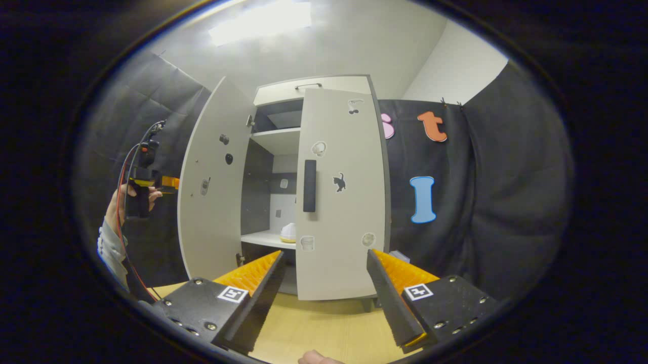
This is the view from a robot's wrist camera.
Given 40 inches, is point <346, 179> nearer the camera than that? yep
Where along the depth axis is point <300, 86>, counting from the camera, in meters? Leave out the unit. 0.563
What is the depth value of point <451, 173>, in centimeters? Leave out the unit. 79.4
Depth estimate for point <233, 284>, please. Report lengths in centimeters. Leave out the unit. 7.5
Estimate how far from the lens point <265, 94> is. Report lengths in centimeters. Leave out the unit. 58.7
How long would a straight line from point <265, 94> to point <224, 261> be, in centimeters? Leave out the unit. 76.7
